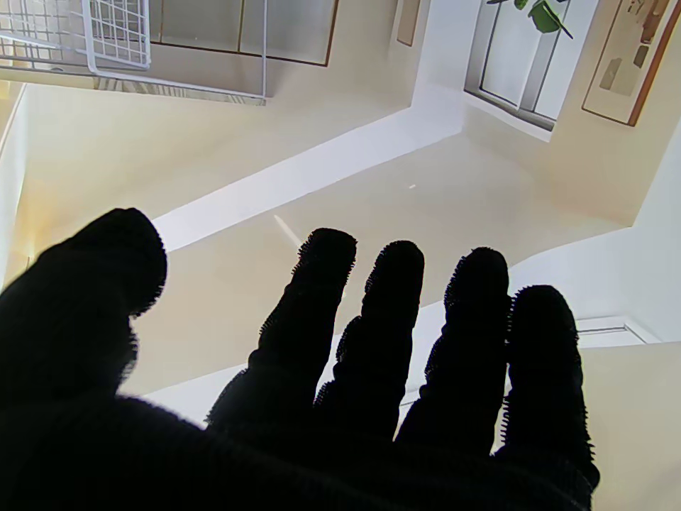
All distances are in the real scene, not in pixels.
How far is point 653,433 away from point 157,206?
732 mm

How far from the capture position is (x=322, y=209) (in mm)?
500

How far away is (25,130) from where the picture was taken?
588mm

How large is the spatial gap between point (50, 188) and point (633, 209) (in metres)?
0.82

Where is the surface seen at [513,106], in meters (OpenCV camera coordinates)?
(0.211, -0.181, 0.477)

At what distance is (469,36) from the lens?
0.46 m

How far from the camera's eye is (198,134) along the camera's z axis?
509 millimetres

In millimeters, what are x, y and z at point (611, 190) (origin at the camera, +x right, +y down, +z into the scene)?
(328, -78, 473)

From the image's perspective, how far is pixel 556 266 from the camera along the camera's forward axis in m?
0.50

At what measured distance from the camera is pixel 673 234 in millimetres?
462

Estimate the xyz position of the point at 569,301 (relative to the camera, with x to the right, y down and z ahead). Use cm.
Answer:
(30.1, 6.0, 51.1)

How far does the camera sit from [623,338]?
19.52 inches

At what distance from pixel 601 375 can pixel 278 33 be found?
59.4cm

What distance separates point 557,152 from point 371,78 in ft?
0.80

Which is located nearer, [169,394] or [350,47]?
[350,47]

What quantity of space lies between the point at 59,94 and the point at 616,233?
2.560ft

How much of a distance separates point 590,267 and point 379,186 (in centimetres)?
28.8

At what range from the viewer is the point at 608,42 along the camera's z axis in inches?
17.37

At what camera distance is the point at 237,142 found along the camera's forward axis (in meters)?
0.50

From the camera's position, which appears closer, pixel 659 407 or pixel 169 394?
pixel 659 407
